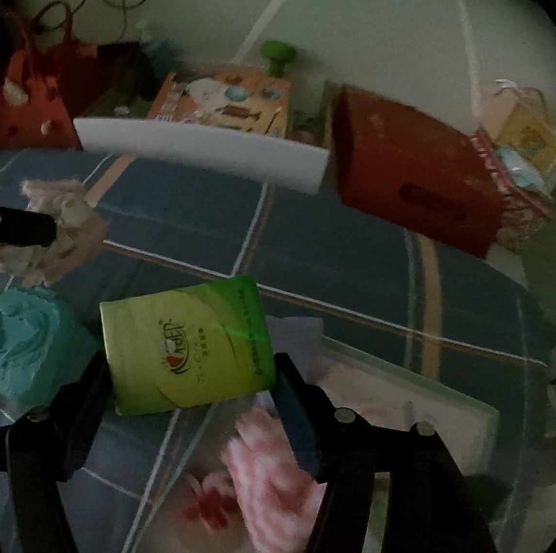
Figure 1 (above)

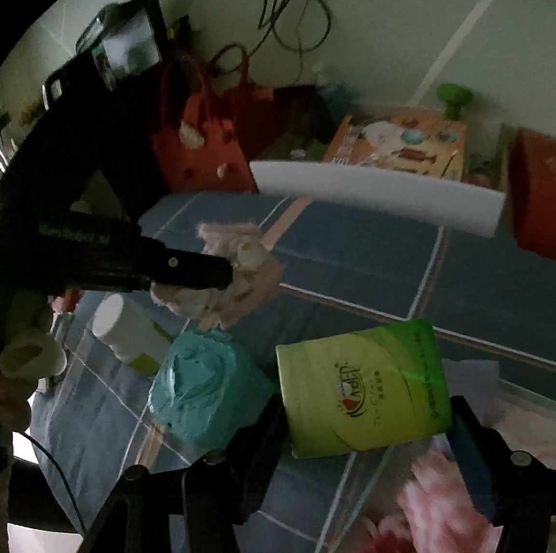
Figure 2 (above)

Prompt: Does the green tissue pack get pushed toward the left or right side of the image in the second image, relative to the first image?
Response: right

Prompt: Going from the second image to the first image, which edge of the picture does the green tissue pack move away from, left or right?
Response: right

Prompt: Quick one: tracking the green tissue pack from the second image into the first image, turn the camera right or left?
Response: left

